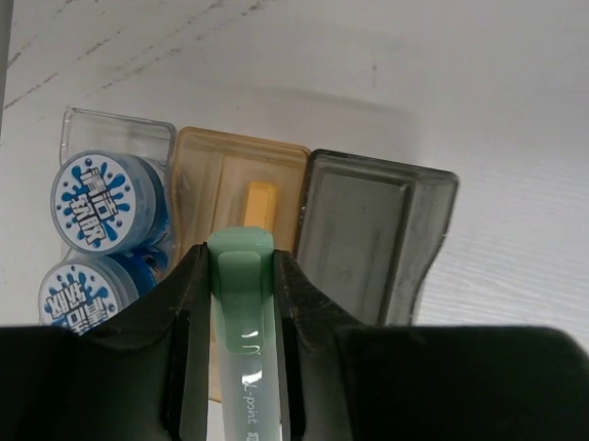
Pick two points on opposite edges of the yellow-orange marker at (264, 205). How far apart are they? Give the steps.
Physical size ≈ 2.0 cm
Edges: (246, 203), (275, 207)
Size in pixels = √((275 - 246)² + (207 - 203)²) = 29 px
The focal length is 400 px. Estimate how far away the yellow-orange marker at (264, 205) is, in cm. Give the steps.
Depth = focal length × physical size / size in pixels = 400 × 2.0 / 29 = 27.6 cm
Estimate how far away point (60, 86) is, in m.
0.319
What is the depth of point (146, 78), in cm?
30.4
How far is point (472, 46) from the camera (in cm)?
25.9
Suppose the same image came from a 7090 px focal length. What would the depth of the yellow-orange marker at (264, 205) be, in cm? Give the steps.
Depth = focal length × physical size / size in pixels = 7090 × 2.0 / 29 = 489.0 cm
